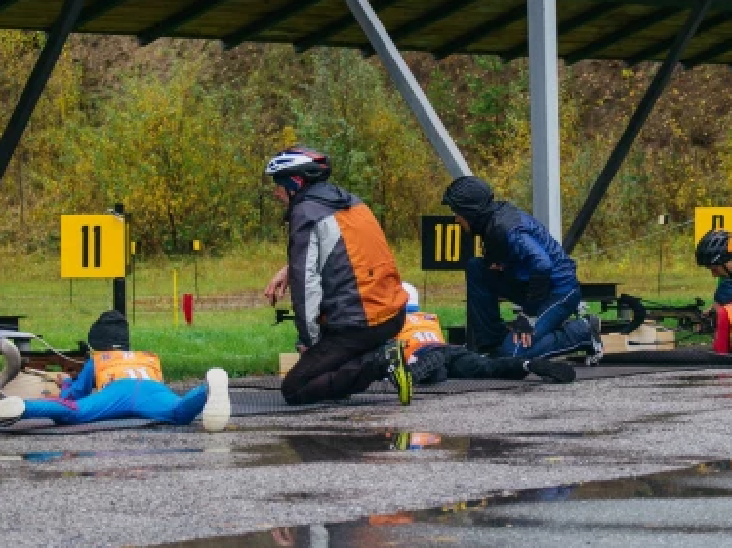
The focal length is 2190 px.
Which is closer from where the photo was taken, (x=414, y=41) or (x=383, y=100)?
(x=414, y=41)

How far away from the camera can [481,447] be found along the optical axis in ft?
37.3

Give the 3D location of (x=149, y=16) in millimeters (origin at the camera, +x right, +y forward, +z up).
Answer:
(-2345, 23839, 2790)

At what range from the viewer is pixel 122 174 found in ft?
241

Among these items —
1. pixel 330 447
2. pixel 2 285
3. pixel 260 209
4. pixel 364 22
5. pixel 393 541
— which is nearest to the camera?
pixel 393 541

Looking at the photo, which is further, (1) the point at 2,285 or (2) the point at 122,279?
(1) the point at 2,285

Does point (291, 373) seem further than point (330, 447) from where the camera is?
Yes

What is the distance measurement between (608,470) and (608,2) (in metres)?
16.8

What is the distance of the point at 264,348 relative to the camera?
2743 cm

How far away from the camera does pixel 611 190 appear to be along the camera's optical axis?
248 feet

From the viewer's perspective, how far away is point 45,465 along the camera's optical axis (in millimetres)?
10827

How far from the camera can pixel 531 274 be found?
16.7m

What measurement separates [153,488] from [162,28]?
1522cm

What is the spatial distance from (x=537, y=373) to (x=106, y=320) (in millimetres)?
4197

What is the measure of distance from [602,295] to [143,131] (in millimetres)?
52914

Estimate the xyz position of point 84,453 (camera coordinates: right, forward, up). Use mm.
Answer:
(-1451, 11425, -928)

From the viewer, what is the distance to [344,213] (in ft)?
48.0

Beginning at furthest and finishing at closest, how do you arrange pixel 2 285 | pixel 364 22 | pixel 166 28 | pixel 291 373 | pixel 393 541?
pixel 2 285, pixel 166 28, pixel 364 22, pixel 291 373, pixel 393 541

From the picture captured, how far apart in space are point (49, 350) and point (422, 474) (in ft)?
17.3

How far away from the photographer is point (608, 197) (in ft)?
245

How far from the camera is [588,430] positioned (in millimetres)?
12342

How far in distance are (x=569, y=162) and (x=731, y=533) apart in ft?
211

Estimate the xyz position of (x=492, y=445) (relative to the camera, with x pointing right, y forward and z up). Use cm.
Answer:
(66, 1149, -90)
